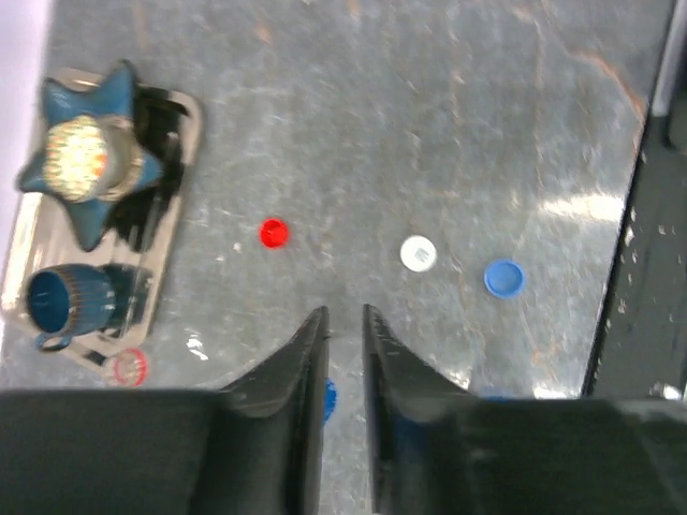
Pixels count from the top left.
If a cover slid in from the right edge of the image, would the red cap at column 273, row 231 be hidden before or after the white cap at column 419, row 252?
1) after 2) before
=> 1
To make space for a caption beside the red cap at column 273, row 231, away from the white cap at column 419, row 252, should the image be padded on the right or left edge?
1) right 2) left
=> 2
To bring the blue cap at column 505, row 276 to the middle of the view, should the viewport pan right or left?
1) right 2) left
=> 1
